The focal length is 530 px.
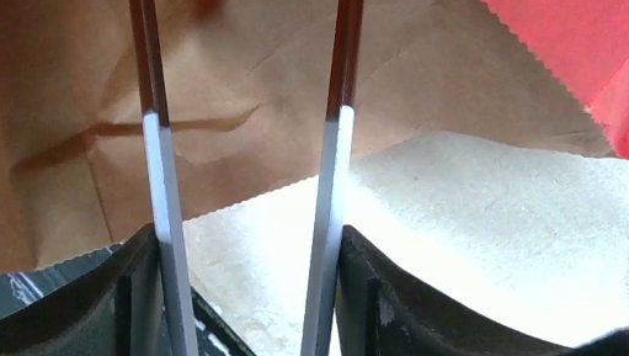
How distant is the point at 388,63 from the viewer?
17.9 centimetres

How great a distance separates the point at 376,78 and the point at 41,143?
0.112 m

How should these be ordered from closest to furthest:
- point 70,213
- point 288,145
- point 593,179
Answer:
point 70,213 < point 288,145 < point 593,179

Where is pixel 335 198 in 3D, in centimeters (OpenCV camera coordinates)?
(0.5, 0.5, 12.9)

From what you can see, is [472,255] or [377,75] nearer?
[377,75]

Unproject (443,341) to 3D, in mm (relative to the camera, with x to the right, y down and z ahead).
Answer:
(16, 21, 69)

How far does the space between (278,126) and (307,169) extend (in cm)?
1.8

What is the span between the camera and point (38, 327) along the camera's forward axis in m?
0.073

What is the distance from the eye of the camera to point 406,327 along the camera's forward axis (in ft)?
0.258

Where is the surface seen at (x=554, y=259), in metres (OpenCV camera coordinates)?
(0.097, 0.033, 0.227)

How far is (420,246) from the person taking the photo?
23.5cm

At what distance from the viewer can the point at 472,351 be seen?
0.210 ft

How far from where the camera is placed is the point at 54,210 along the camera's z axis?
0.163m

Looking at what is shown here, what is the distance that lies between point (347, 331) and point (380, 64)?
0.095 metres

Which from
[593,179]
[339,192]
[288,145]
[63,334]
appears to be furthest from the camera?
[593,179]

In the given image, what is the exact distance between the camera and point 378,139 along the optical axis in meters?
0.196

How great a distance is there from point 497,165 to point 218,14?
0.127 metres

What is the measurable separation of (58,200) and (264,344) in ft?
0.431

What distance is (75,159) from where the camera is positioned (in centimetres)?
16.7

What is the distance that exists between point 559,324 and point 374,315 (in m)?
0.170

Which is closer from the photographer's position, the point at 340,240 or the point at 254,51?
the point at 340,240

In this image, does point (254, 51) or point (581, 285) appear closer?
point (254, 51)

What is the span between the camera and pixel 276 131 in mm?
185
